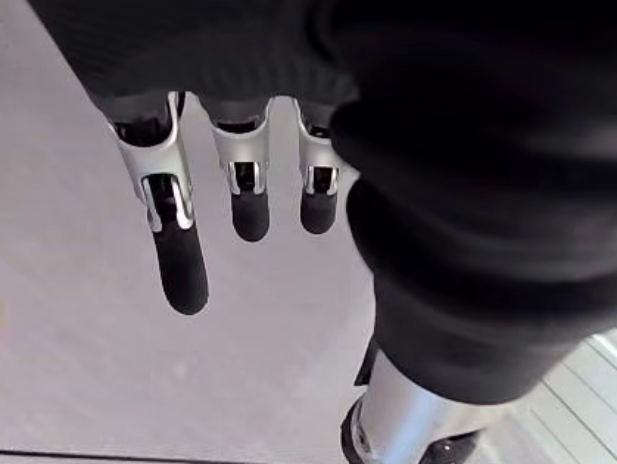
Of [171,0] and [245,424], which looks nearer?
[171,0]

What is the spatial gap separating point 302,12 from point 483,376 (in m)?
0.11

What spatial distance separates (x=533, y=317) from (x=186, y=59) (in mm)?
80

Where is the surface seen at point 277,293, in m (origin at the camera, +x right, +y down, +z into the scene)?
(-0.072, 0.146, 1.015)

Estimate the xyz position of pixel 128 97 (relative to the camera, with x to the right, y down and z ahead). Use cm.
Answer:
(-4.3, -3.1, 11.3)

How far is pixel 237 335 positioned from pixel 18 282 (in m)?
0.36

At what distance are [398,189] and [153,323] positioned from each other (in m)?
0.70

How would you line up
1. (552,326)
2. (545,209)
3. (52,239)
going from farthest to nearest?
(52,239), (552,326), (545,209)

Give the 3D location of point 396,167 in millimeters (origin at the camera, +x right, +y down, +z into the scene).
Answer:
(14, -10, 72)

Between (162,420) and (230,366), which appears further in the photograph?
(230,366)

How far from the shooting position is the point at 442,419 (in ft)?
0.54

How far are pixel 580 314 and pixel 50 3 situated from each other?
10.5 cm

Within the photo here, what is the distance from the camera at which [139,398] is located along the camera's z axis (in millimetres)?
570

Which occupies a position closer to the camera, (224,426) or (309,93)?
(309,93)

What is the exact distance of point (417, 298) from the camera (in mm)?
89

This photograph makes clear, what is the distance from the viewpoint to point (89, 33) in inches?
2.98

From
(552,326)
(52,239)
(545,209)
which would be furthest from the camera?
(52,239)

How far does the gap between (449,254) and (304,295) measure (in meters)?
1.01

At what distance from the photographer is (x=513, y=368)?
0.387 feet

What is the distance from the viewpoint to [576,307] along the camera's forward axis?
87 millimetres

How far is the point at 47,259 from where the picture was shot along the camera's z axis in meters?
0.67

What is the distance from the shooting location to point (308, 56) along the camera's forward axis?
0.08m

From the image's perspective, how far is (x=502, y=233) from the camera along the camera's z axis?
0.231ft
